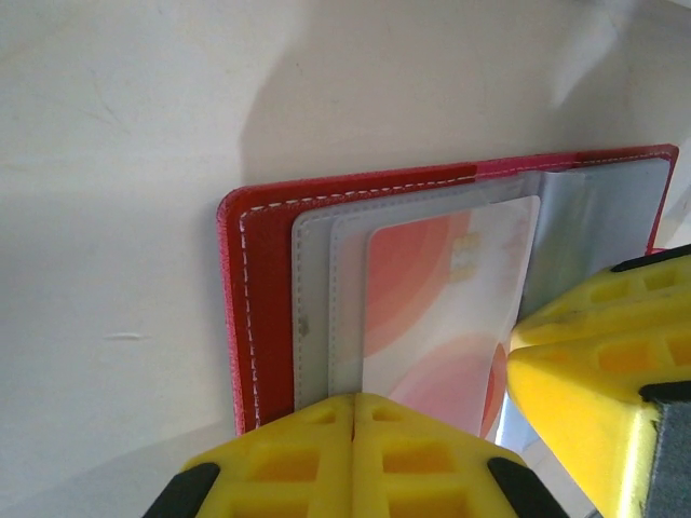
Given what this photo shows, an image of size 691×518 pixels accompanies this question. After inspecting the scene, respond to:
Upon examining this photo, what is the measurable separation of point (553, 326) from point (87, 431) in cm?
10.9

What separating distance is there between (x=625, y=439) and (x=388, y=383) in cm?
4.7

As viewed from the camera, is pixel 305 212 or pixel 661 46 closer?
pixel 305 212

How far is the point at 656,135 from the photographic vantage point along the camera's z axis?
0.471 ft

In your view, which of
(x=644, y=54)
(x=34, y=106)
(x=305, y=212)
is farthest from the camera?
(x=644, y=54)

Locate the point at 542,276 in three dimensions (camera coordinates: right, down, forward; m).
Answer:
(0.056, 0.005, 0.121)

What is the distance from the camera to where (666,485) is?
0.258 ft

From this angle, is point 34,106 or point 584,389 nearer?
point 34,106

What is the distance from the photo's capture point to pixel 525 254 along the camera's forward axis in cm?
11.2

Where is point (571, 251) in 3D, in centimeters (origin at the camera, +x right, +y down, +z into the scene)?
(6.7, -0.2, 12.6)

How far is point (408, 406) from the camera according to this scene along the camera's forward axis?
0.344ft

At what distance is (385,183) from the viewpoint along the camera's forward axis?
83 mm

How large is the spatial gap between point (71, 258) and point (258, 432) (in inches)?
1.61

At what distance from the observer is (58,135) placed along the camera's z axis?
0.055 metres

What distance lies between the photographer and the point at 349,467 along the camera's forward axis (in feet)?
0.204

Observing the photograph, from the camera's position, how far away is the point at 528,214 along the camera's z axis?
10.7 cm

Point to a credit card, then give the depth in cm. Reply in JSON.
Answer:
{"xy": [444, 291], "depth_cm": 9.8}

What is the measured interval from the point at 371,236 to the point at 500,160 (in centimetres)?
4.1
